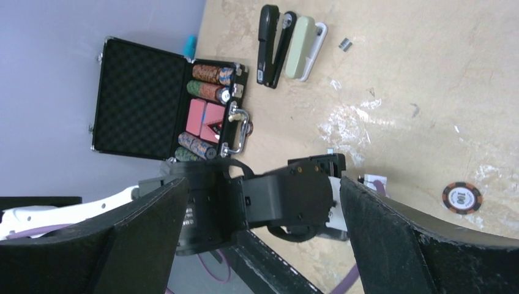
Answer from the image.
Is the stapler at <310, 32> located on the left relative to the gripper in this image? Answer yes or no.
No
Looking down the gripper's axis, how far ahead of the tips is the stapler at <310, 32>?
0.366 m
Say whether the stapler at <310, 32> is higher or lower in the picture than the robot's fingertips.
Higher
